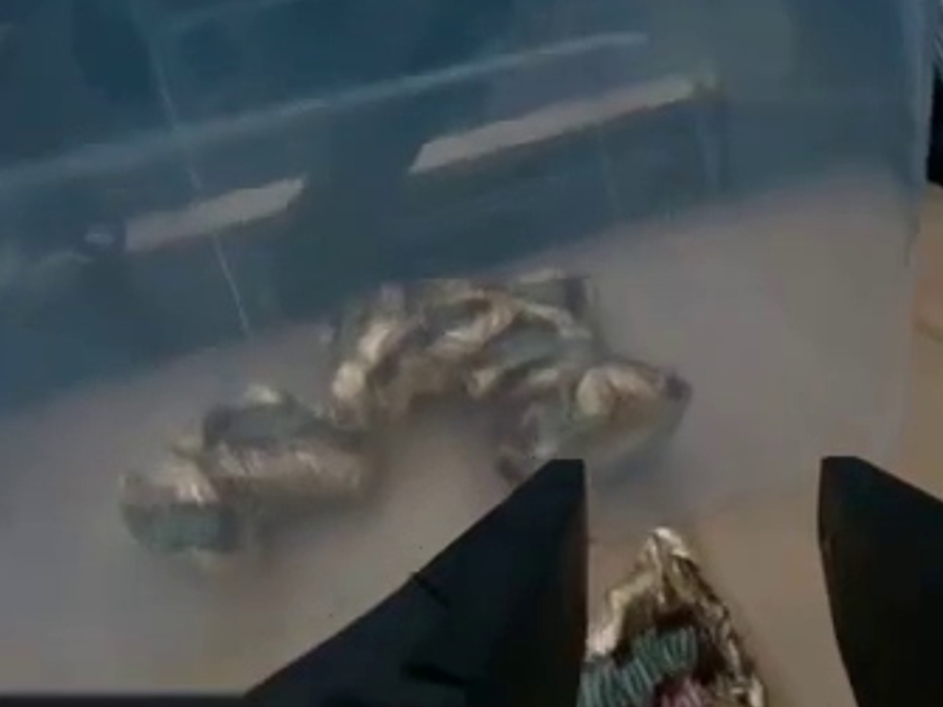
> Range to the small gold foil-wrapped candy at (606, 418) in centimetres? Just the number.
21.4
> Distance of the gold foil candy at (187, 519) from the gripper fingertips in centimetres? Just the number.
14.7
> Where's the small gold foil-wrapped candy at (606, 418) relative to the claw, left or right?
left
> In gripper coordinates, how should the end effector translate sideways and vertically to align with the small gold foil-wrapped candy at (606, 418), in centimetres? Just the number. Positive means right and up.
-1.1, -3.4
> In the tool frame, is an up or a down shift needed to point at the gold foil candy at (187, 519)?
down
